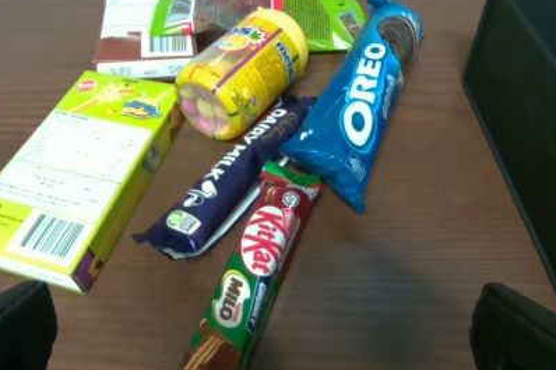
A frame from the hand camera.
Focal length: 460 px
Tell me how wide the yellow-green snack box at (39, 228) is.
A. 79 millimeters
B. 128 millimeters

A.

